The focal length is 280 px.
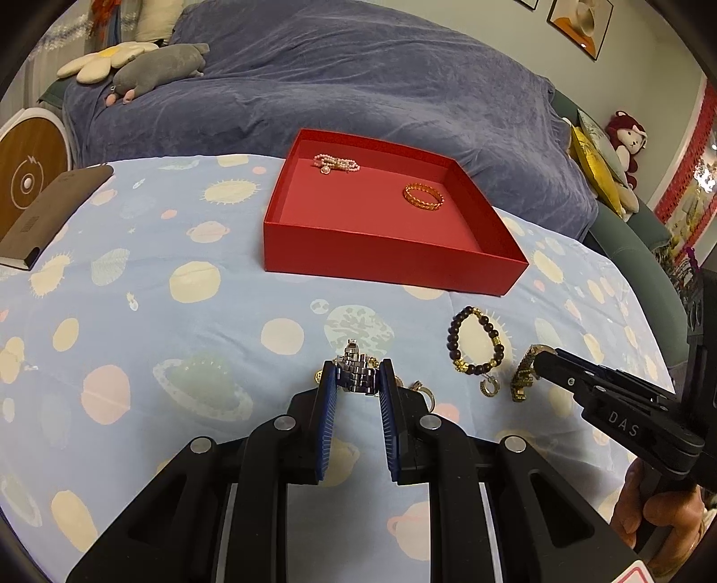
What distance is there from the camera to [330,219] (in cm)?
28.5

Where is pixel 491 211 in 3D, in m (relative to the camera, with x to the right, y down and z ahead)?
(0.157, -0.108, 0.293)

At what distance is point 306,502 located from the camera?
4.89 inches

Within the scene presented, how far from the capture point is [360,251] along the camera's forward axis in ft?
0.70

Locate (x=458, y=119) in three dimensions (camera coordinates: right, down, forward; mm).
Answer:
(380, -707, 859)

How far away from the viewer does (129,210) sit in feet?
0.74

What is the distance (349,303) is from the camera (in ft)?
0.73

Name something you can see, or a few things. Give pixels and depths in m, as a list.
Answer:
- silver watch [357, 379]: 0.124 m
- red box [385, 260]: 0.221 m

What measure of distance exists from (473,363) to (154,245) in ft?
1.01

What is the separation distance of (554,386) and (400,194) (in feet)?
0.99

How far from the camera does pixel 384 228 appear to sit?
11.70 inches

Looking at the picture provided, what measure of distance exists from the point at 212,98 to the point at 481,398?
947 mm

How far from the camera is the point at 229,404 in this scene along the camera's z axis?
0.489ft

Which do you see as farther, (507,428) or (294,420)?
(507,428)

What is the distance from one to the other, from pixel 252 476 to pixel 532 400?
236mm

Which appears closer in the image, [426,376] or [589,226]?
[426,376]

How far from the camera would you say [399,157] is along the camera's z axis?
0.38 meters

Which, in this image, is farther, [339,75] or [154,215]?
[339,75]
